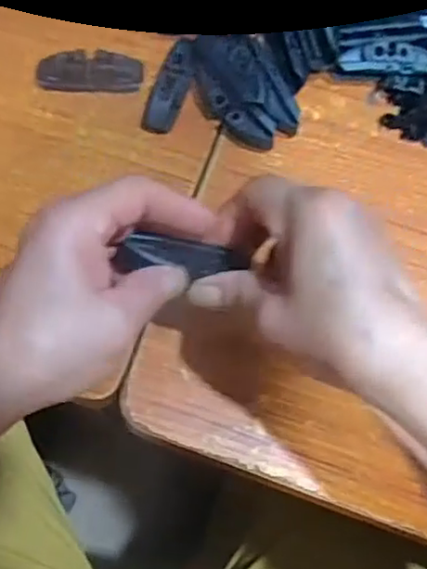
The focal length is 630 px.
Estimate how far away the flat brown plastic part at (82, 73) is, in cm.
42.9
